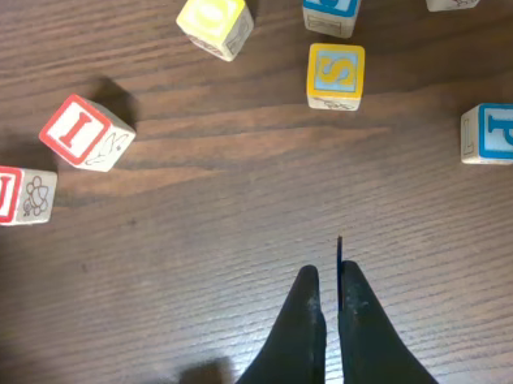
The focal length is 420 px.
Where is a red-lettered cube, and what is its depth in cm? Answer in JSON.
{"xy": [85, 134], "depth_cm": 22.4}
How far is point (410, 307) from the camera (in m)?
0.240
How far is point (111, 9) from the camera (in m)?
0.267
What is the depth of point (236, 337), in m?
0.240
